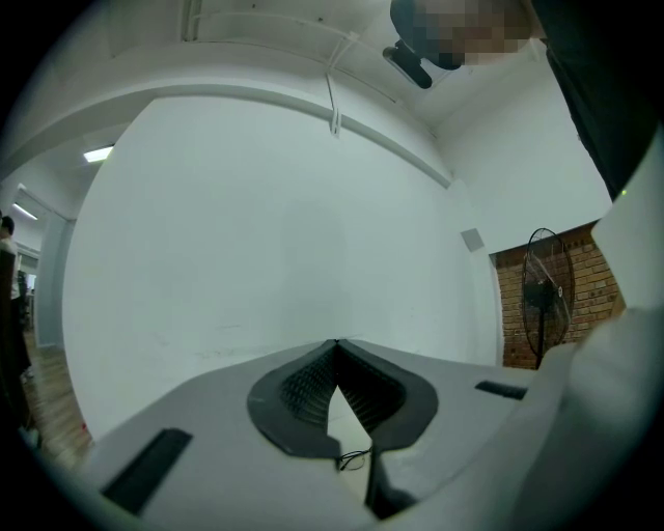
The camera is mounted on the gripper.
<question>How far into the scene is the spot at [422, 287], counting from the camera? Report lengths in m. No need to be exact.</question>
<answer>0.70 m</answer>
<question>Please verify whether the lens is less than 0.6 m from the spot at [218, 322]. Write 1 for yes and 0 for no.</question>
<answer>1</answer>
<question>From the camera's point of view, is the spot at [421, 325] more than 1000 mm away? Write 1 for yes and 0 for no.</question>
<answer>0</answer>
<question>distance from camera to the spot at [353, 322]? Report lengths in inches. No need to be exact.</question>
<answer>20 in</answer>
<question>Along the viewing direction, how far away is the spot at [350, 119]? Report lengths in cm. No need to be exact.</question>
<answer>70 cm</answer>
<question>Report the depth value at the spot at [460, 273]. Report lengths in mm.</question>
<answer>954 mm</answer>
